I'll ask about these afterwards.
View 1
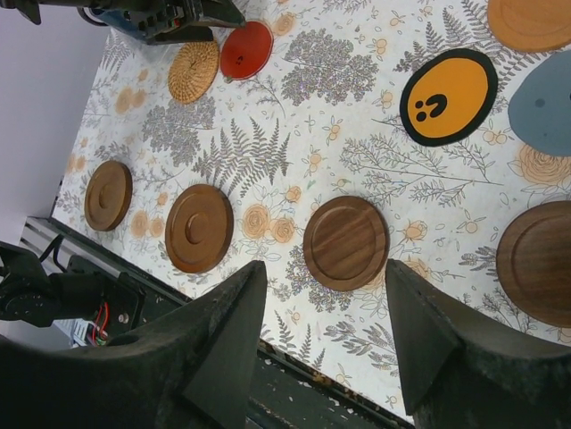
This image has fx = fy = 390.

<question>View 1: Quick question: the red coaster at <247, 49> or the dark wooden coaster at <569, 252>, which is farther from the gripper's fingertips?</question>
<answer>the red coaster</answer>
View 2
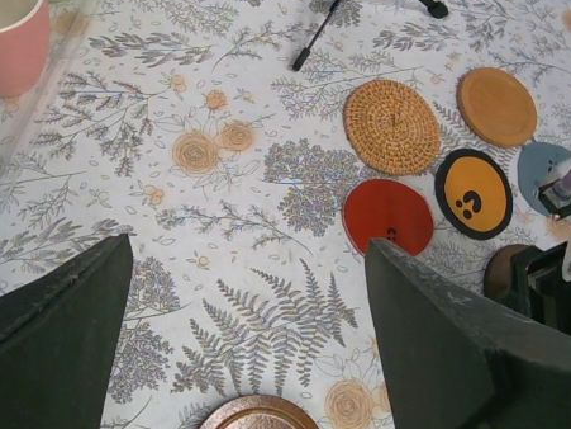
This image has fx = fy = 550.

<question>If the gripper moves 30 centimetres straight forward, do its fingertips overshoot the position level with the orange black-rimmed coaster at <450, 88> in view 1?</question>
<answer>yep</answer>
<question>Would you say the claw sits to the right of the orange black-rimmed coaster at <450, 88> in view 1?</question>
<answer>nope</answer>
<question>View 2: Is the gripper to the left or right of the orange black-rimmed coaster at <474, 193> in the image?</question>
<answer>left</answer>
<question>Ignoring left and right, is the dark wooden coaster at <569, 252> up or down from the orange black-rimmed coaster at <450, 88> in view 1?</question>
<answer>down</answer>
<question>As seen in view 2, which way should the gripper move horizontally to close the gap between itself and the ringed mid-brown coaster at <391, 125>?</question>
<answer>right</answer>
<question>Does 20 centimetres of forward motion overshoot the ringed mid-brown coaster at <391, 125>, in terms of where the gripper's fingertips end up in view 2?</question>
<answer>nope</answer>
